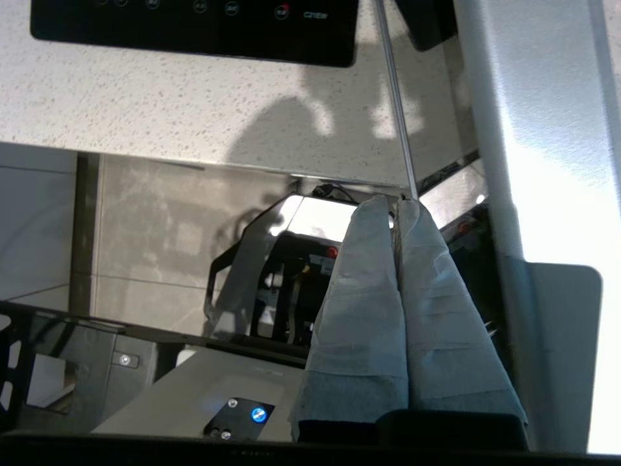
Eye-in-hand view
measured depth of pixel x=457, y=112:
365 millimetres
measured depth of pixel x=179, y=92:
408 millimetres
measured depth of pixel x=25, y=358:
494 millimetres
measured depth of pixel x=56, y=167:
1236 millimetres
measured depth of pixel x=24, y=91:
432 millimetres
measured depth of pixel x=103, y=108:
421 millimetres
